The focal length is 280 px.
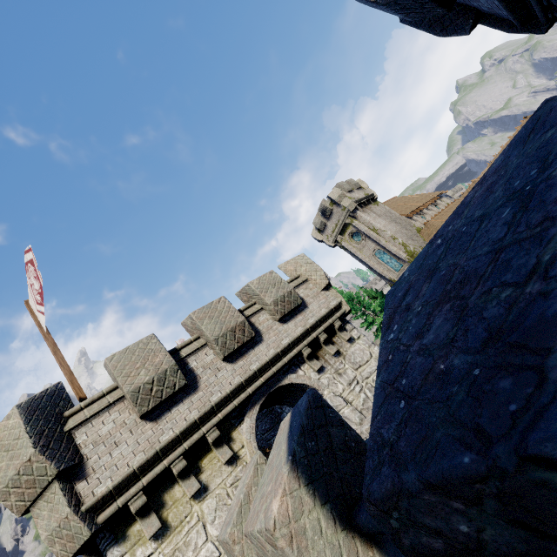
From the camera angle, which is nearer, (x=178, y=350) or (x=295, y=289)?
(x=178, y=350)

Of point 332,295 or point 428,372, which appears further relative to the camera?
point 332,295

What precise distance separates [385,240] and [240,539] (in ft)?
110

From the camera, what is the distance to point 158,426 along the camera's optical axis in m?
7.04

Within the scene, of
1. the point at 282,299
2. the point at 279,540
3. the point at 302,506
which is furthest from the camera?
the point at 282,299

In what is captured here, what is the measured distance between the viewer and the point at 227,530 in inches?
176

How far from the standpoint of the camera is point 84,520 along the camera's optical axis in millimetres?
5562

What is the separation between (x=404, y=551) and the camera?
104 cm

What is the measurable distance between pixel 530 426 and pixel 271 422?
56.4 ft

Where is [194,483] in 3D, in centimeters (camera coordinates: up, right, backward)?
(-493, -202, -670)

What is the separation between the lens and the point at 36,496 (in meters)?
5.76

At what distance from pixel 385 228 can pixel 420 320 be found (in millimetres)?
35038

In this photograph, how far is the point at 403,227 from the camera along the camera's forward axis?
114ft

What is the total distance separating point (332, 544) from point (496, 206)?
2796mm

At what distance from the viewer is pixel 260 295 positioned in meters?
10.2

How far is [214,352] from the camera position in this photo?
874cm

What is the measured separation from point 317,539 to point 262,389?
21.8 feet

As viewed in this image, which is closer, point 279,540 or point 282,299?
point 279,540

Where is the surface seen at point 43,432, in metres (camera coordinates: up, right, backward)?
(-3.36, -5.15, -6.09)

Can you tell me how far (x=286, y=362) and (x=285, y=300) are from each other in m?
2.29

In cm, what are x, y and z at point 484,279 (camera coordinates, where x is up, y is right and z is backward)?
(0, 75, -101)

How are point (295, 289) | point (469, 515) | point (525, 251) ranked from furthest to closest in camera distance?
point (295, 289), point (525, 251), point (469, 515)

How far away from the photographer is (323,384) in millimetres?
9430
